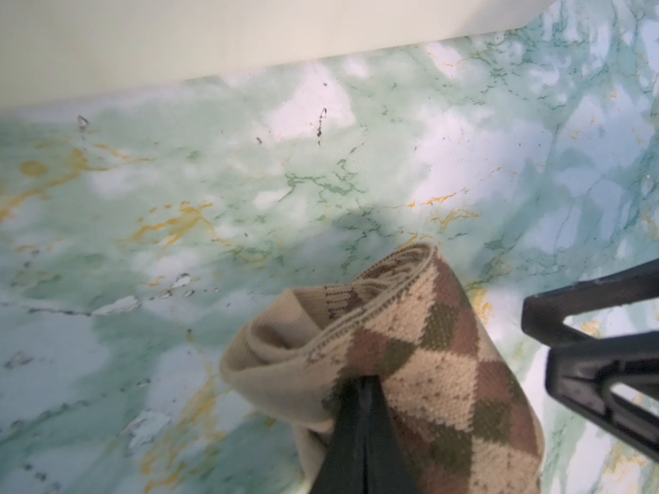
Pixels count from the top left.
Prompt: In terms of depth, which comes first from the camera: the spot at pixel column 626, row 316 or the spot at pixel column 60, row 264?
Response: the spot at pixel column 60, row 264

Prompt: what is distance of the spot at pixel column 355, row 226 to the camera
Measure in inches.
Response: 4.6 in

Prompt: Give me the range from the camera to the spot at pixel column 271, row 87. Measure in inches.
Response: 4.2 in

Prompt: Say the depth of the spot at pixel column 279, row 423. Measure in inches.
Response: 4.2 in

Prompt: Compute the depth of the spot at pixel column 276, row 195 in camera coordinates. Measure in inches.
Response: 4.2 in

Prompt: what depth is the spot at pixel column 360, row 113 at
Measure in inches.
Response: 4.6 in

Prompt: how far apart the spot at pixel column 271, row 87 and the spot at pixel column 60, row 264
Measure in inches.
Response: 3.3 in

